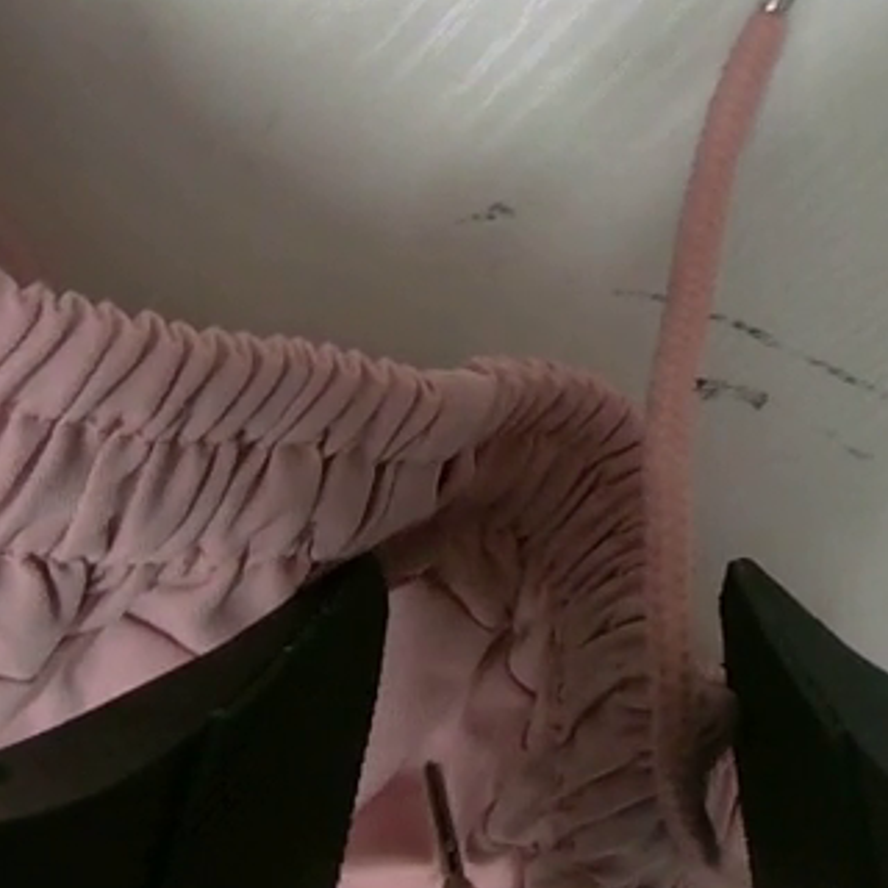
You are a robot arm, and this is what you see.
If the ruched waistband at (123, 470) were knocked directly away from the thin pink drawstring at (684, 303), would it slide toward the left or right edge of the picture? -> Left
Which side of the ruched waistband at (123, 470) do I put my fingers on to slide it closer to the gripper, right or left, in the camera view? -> Left
